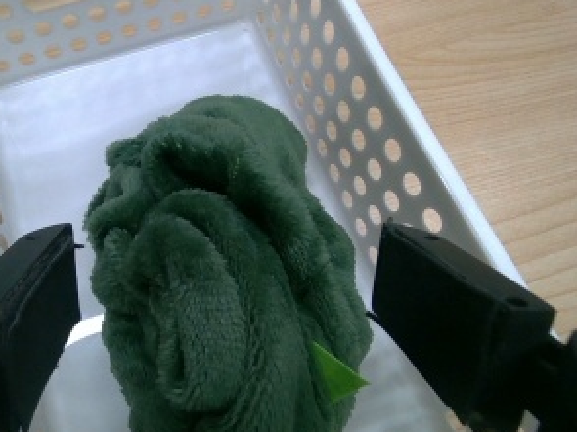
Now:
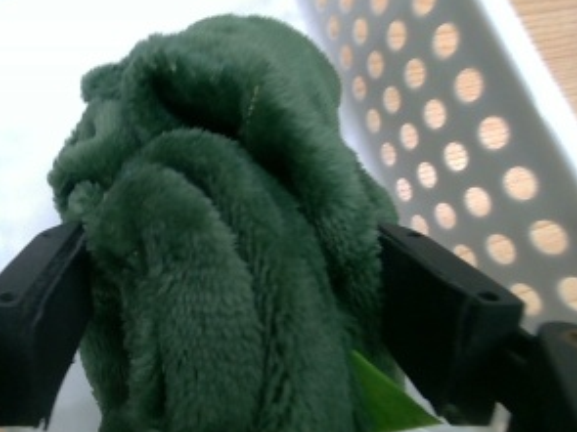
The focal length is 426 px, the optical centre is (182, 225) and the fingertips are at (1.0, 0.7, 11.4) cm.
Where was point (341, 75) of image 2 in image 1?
[306, 137]
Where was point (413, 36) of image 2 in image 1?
[354, 113]
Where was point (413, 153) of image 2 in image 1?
[364, 198]
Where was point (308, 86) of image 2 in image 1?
[279, 149]
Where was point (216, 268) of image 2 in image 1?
[214, 280]
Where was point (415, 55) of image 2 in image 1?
[357, 127]
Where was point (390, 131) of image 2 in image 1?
[346, 181]
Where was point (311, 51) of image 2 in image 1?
[282, 121]
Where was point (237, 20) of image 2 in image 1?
[223, 100]
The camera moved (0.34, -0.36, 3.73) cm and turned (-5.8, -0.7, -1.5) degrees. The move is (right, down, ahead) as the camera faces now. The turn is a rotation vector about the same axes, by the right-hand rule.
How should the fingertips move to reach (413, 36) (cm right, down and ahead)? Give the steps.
In image 1: (354, 113)
Lens distortion: small
With the camera's turn undone = (354, 113) rotated by (5.8, 0.7, 1.5) degrees = (369, 70)
Shift in x = 369 - 413 = -44 px
Pixels from centre = 369 - 182 = 187 px
Depth = (focal length × move right - pixels from centre × move ahead) / shift = (426 × 0.34 - 187 × 3.73) / (-44) = (144.84 - 697.51) / (-44) = -552.67 / (-44) = 12.6 cm
Right of the camera = (x - centre x) × depth / focal length = (413 - 182) × 12.6 / 426 = 6.8 cm
Down from the camera = (y - centre y) × depth / focal length = (36 - 225) × 12.6 / 426 = -5.6 cm
From the fingertips = (right, down, depth) - fingertips = (6.8, -5.6, 12.6) - (1.0, 0.7, 11.4) = (5.8, -6.3, 1.2) cm
If I closed now, would that point be between the fingertips? no
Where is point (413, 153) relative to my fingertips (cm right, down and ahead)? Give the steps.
In image 1: (364, 198)
Lens distortion: small
With the camera's turn undone = (364, 198) rotated by (5.8, 0.7, 1.5) degrees = (373, 159)
Shift in x = 373 - 413 = -40 px
Pixels from centre = 373 - 182 = 191 px
Depth = (focal length × move right - pixels from centre × move ahead) / shift = (426 × 0.34 - 191 × 3.73) / (-40) = (144.84 - 712.43) / (-40) = -567.59 / (-40) = 14.2 cm
Right of the camera = (x - centre x) × depth / focal length = (413 - 182) × 14.2 / 426 = 7.7 cm
Down from the camera = (y - centre y) × depth / focal length = (153 - 225) × 14.2 / 426 = -2.4 cm
From the fingertips = (right, down, depth) - fingertips = (7.7, -2.4, 14.2) - (1.0, 0.7, 11.4) = (6.7, -3.1, 2.8) cm
If I closed now, would that point be between the fingertips? no
